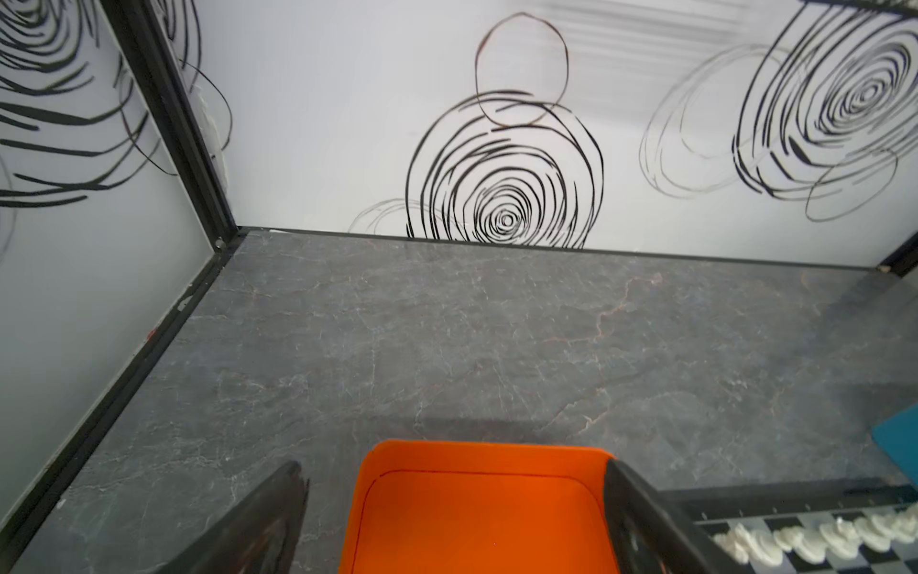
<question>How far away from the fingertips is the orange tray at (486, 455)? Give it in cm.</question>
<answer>Estimated at 15.2 centimeters.</answer>
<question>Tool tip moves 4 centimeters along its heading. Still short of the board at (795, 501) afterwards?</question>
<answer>Yes</answer>
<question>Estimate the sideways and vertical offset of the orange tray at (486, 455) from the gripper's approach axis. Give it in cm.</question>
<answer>Shift 2.4 centimeters right and 11.5 centimeters down.</answer>
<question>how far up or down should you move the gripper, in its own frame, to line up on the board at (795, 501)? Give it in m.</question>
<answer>Go 0.170 meters down.</answer>
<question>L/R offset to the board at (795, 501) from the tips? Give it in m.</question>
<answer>Should be 0.277 meters right.</answer>
